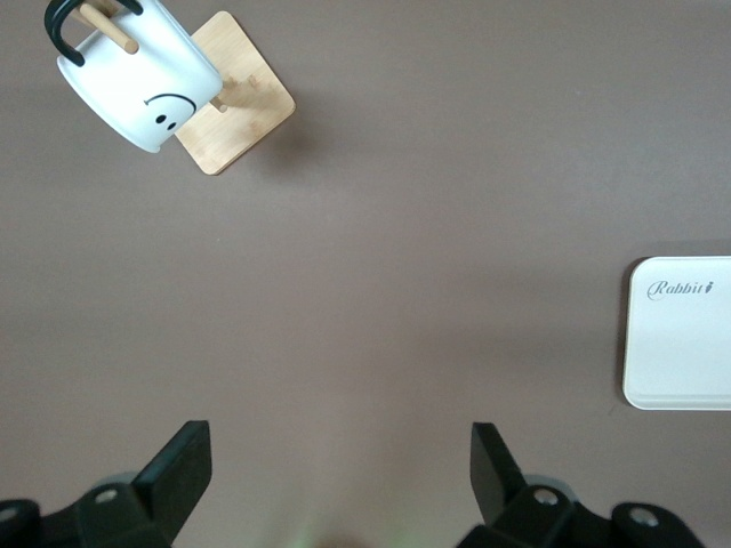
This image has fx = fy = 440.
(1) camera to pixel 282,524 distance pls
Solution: about 69.8 cm
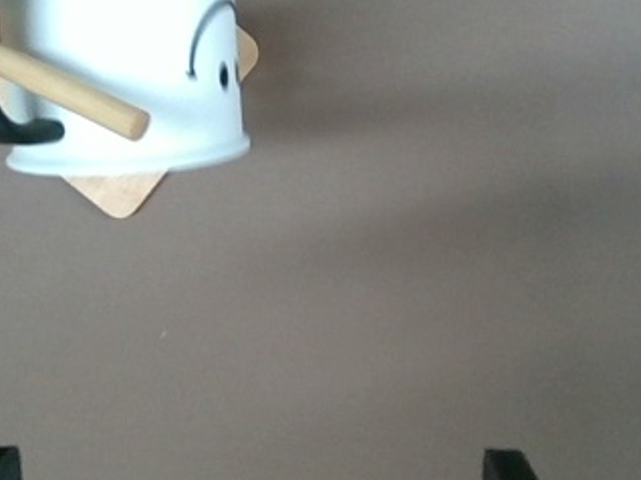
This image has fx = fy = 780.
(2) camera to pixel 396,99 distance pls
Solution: about 55.9 cm
